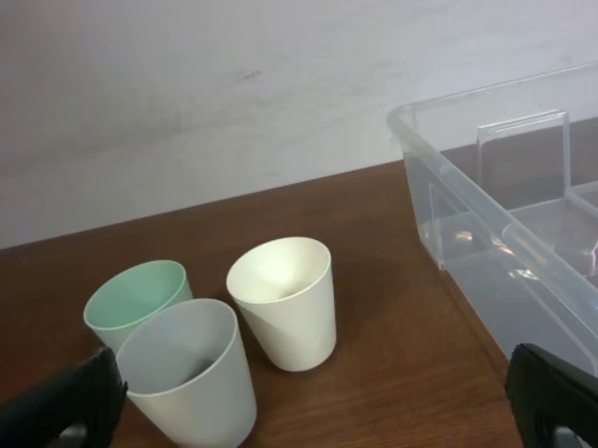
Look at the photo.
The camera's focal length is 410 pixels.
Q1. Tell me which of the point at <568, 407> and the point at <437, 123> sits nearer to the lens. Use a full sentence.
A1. In the depth comparison of the point at <568, 407> and the point at <437, 123>, the closer one is the point at <568, 407>.

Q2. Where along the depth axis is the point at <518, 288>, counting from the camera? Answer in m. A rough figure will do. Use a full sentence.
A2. From the viewpoint of this photo, the point at <518, 288> is 0.23 m away.

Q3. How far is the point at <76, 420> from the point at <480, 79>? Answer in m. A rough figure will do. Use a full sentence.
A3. Measured point to point, the point at <76, 420> and the point at <480, 79> are 0.63 m apart.

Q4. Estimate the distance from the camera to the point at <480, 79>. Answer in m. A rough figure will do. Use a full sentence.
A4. The scene depth at the point at <480, 79> is 0.57 m.

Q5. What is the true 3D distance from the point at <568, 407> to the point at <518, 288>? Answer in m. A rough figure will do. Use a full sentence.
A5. A straight line from the point at <568, 407> to the point at <518, 288> would be 0.18 m long.

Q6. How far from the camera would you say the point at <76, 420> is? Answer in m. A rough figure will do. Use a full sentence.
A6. The camera is separated from the point at <76, 420> by 0.08 m.

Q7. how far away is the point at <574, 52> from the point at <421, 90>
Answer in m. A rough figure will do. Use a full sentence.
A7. The estimated distance from the point at <574, 52> to the point at <421, 90> is 0.23 m.

